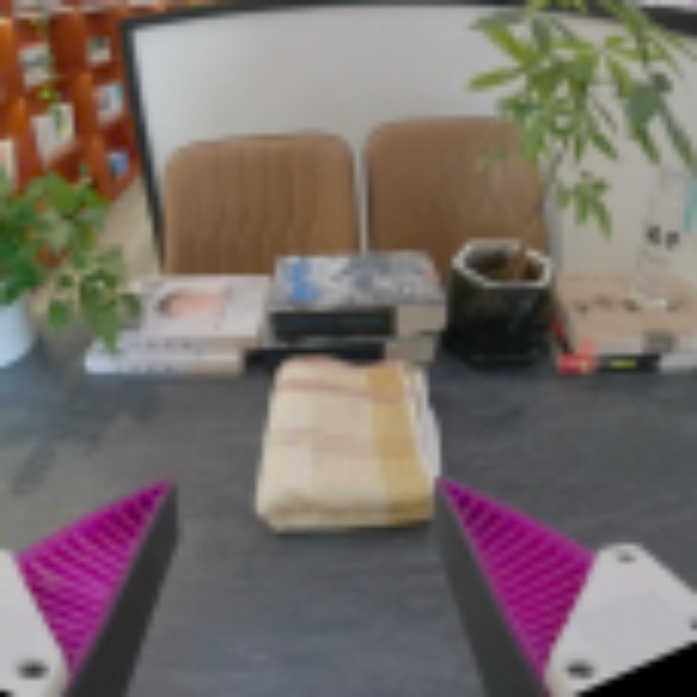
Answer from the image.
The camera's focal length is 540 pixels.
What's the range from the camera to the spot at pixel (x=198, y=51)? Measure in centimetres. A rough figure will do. 138
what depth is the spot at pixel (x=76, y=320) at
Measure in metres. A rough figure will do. 0.76
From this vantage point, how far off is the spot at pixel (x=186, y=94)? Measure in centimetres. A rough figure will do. 145
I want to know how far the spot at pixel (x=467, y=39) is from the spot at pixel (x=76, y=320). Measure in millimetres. 1336
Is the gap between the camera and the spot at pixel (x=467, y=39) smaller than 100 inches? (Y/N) Y
